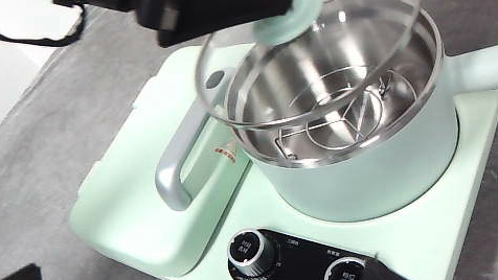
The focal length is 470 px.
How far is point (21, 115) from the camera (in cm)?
90.1
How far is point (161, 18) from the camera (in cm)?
28.8
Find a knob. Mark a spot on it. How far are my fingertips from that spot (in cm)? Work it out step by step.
Where the fingertips would meet: pixel (205, 277), depth ≈ 12.3 cm
Knob: pixel (250, 249), depth ≈ 36.8 cm
Forward = object depth - fingertip depth = 36.8 - 12.3 = 24.5 cm
Right of the fingertips ≈ 3.7 cm
Down from the fingertips ≈ 3.7 cm
Total distance = sqrt(forward^2 + right^2 + down^2) = sqrt(24.5^2 + 3.7^2 + 3.7^2) = 25.1 cm
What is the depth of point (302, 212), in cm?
38.4
